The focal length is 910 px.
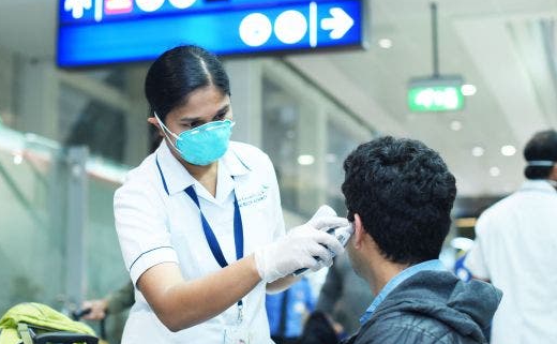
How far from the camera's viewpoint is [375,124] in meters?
14.9

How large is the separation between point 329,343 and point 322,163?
771 cm

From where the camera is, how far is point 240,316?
2.19 metres

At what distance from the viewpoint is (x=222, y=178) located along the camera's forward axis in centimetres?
229

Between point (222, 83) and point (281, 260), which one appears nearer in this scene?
point (281, 260)

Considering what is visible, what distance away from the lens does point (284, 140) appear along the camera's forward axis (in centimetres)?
1211

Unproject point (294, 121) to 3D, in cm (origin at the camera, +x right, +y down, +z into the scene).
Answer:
(21, -69, 1234)

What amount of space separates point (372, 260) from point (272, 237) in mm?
562

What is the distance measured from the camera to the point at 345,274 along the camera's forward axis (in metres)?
5.53

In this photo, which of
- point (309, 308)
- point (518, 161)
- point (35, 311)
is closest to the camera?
point (35, 311)

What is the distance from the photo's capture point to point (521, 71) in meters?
12.1

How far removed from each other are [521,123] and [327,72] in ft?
15.3

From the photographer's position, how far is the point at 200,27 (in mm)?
5007

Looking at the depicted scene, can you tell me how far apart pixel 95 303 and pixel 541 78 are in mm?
10486

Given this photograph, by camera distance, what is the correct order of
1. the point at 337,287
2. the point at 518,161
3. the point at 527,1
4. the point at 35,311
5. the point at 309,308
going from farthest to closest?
1. the point at 518,161
2. the point at 527,1
3. the point at 309,308
4. the point at 337,287
5. the point at 35,311

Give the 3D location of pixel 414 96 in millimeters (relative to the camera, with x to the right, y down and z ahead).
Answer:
(1431, -792, 9567)

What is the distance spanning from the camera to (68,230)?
23.4 ft

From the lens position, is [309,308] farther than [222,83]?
Yes

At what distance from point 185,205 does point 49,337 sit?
0.79 metres

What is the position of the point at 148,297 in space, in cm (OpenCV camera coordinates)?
(-29, 28, 205)

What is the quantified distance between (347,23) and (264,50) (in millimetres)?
471

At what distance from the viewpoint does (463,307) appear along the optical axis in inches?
67.2

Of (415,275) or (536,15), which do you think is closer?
(415,275)
